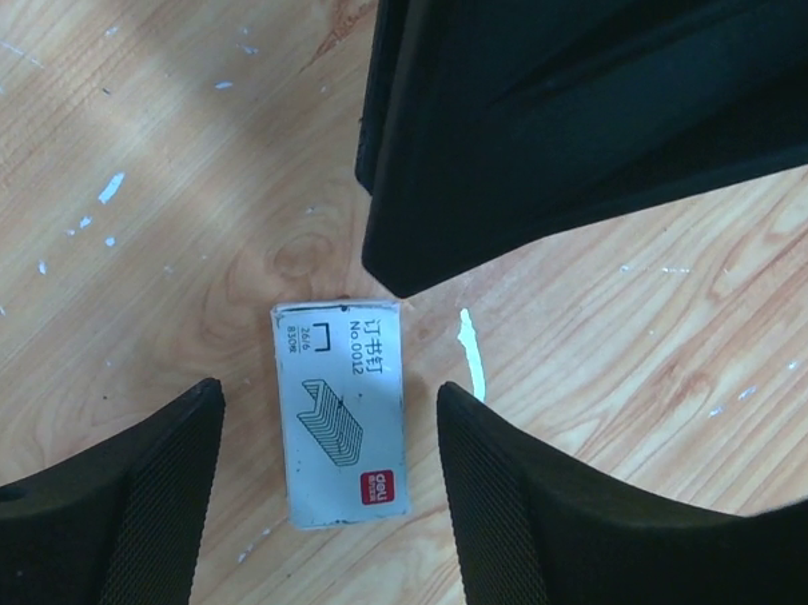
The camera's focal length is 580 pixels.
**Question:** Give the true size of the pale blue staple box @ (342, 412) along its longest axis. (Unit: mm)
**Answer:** Probably 55 millimetres.

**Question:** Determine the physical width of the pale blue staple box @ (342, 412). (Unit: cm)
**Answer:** I'd estimate 3.0 centimetres.

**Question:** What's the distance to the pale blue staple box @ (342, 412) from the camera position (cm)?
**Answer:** The depth is 14.1 centimetres.

